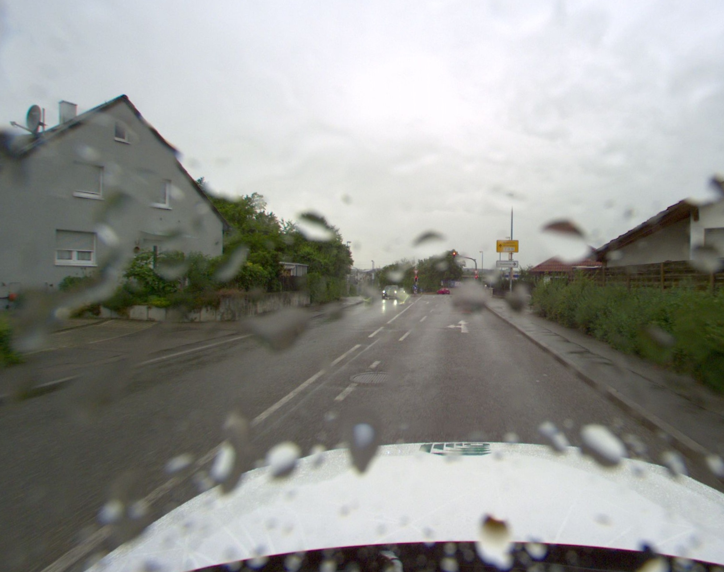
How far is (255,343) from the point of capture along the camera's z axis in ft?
39.1

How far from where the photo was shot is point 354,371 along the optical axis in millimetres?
7497

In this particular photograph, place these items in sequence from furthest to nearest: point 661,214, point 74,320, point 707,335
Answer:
point 74,320 → point 661,214 → point 707,335

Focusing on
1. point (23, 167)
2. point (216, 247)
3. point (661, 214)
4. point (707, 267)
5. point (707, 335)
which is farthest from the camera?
point (216, 247)

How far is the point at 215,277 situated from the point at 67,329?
4763mm

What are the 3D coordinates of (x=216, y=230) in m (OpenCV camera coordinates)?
(-6.73, -2.71, 22.94)

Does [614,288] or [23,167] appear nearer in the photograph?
[614,288]

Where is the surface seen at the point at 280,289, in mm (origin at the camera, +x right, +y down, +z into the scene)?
(-3638, 155, 21961)

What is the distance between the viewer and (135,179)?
20433mm

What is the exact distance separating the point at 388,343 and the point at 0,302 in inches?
567

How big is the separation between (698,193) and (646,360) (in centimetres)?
731

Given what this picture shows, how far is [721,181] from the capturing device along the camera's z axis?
10.3 meters

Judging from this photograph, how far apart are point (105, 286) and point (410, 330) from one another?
10.1 m

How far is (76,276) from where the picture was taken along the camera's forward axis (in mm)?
19080

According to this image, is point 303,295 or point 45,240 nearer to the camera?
point 45,240

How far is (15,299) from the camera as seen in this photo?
1572 centimetres

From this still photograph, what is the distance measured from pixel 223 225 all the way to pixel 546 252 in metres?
20.7

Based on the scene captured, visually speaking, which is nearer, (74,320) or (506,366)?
(506,366)

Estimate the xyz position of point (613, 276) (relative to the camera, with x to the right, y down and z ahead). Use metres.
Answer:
(7.57, -0.27, 11.76)

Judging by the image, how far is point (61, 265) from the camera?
1868 centimetres

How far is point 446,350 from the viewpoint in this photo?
931 centimetres

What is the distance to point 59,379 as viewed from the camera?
757cm

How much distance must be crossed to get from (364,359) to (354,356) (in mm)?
403
